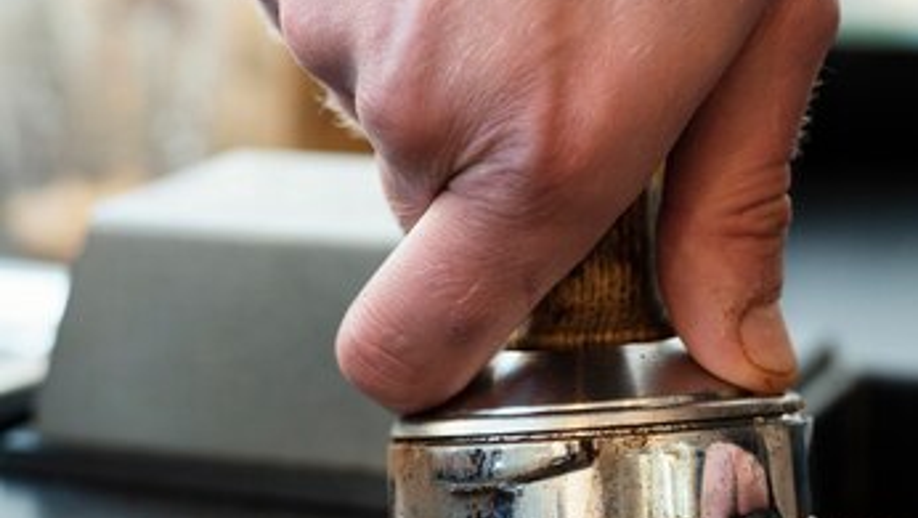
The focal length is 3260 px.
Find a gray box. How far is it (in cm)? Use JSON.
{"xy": [224, 320], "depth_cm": 68.3}
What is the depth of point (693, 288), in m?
0.544
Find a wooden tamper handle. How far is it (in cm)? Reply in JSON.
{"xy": [606, 290], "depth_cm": 54.2}
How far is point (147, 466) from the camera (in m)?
0.680
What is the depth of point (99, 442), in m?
0.687
